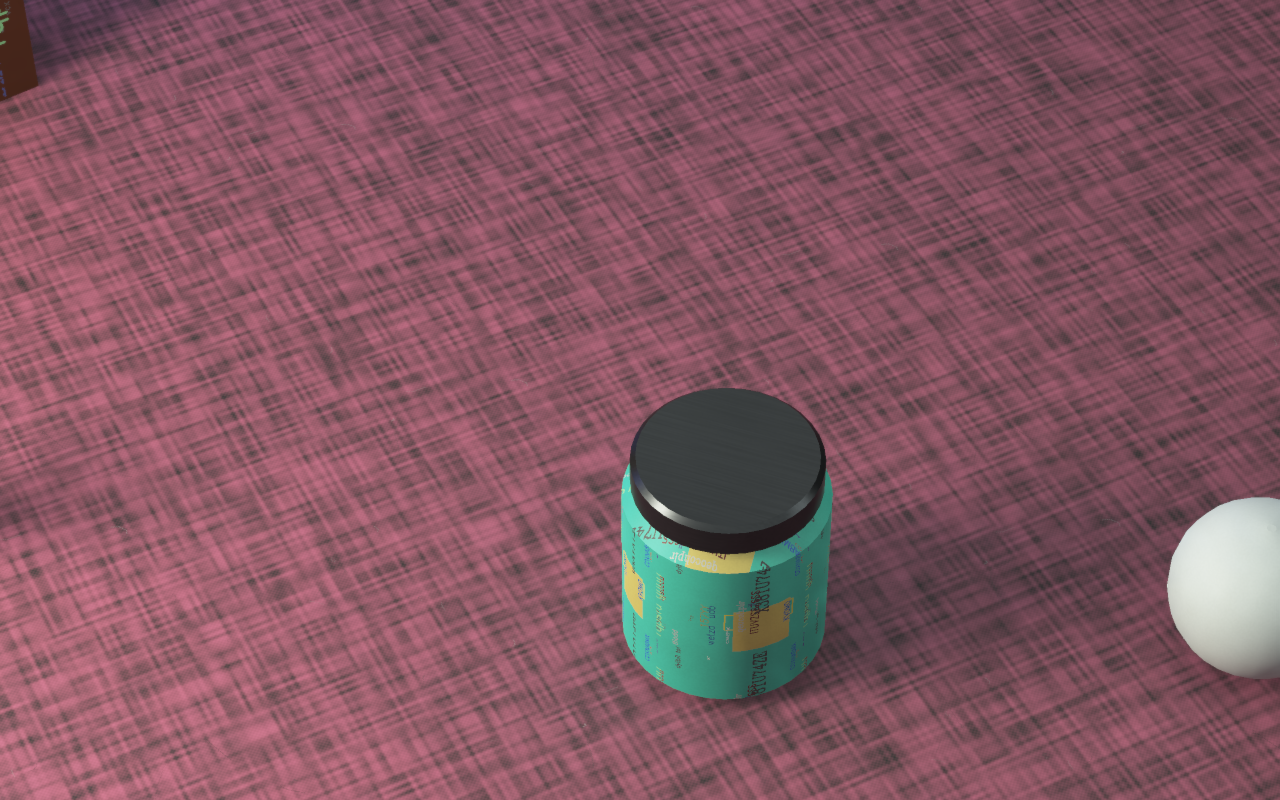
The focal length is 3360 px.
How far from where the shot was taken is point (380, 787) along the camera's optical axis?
1214mm

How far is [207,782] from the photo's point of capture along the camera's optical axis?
1.216 metres

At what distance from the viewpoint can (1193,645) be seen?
1.228 meters

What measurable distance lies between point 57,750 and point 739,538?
26.5cm

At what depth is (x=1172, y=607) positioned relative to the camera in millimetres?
1231

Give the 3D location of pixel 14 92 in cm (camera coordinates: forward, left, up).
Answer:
(146.8, 27.3, 13.4)

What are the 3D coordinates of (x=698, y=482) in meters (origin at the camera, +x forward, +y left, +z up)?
(1.184, -0.021, -0.029)

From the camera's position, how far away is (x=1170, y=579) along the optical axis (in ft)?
4.040

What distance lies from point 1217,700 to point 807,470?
0.184 metres

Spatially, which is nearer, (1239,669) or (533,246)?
(1239,669)

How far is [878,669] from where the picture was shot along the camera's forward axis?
4.104 feet

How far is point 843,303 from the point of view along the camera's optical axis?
4.534ft

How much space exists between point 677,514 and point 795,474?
4.6 cm

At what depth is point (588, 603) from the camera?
1.273m

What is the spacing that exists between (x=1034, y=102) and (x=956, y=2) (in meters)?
0.073

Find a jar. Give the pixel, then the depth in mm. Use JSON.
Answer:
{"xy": [725, 543], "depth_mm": 1175}

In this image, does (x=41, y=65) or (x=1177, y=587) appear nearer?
(x=1177, y=587)

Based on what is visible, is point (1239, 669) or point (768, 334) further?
point (768, 334)
